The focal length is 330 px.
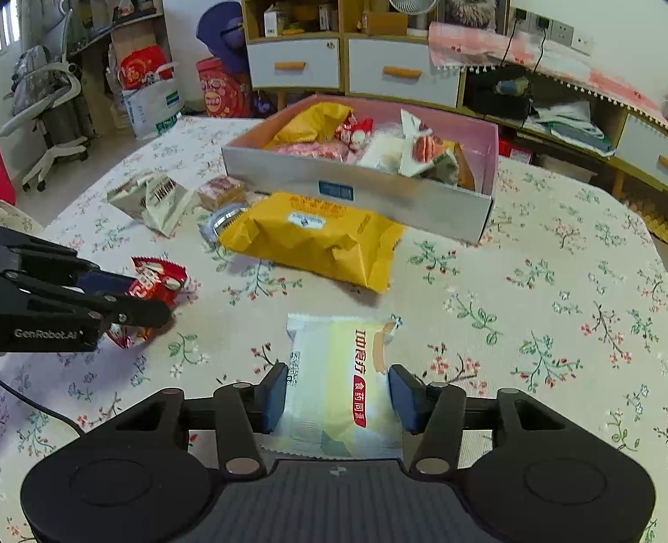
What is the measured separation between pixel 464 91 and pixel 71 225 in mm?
1031

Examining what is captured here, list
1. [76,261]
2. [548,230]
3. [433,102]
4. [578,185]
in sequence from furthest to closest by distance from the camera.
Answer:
1. [433,102]
2. [578,185]
3. [548,230]
4. [76,261]

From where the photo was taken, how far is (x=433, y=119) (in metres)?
0.37

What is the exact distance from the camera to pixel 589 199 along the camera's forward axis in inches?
12.11

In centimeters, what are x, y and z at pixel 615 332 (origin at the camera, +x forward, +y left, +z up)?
(17.6, -21.7, -4.3)

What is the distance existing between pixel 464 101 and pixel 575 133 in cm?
36.8

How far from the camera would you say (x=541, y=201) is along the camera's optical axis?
0.30 metres

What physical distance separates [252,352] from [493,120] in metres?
1.00

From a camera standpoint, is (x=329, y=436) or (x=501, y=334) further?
(x=501, y=334)

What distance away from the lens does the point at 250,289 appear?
220 millimetres

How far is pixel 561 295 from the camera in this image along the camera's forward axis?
206 millimetres

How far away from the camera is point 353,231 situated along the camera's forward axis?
0.655 ft

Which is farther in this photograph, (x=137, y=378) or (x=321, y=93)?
(x=321, y=93)

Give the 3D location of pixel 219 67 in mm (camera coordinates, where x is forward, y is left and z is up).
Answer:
(1130, 488, 878)

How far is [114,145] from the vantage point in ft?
4.93

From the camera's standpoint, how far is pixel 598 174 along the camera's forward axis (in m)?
0.79

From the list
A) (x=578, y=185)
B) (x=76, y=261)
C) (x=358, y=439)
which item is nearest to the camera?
(x=358, y=439)

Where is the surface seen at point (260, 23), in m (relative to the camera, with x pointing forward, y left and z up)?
(0.949, 0.281, 0.953)

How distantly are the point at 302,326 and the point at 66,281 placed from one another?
0.17m

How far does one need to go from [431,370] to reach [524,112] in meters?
0.97

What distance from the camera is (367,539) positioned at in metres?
0.04

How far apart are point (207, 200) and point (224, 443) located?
272 mm

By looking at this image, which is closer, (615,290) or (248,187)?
(615,290)
